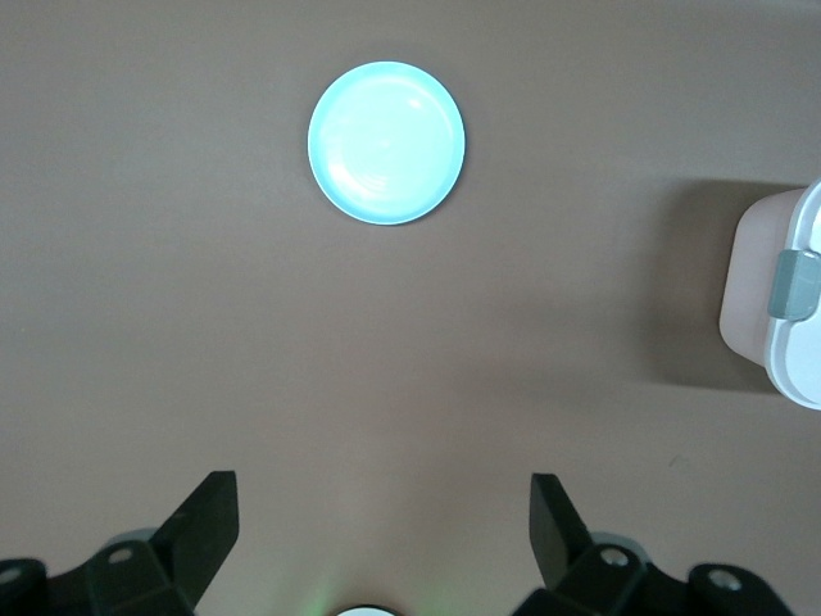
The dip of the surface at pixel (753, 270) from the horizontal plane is 81 degrees.
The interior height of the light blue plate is 0.009m.
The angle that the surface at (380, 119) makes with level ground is 1 degree.
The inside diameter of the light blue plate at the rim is 0.169m.
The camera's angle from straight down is 9 degrees.
